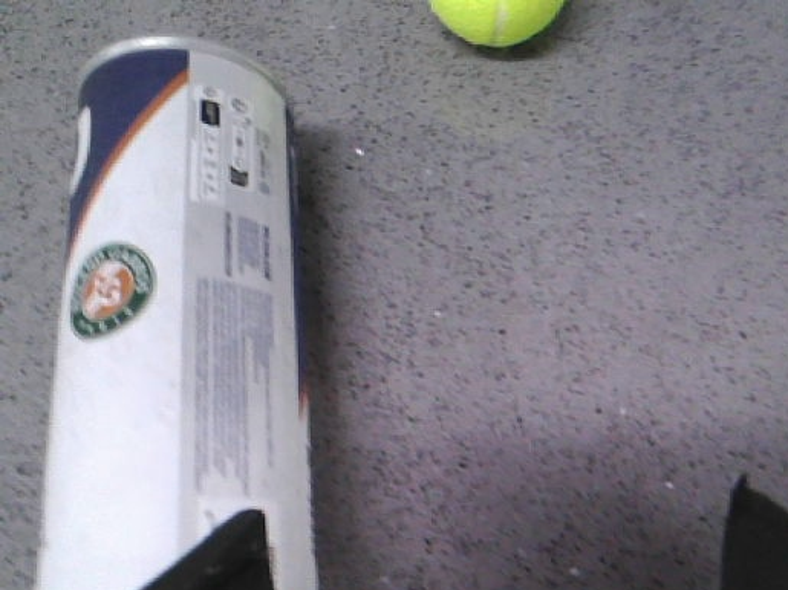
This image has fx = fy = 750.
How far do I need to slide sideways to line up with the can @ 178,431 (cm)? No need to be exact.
Approximately 9 cm left.

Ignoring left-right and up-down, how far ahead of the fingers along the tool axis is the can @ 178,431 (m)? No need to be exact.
Approx. 0.09 m.

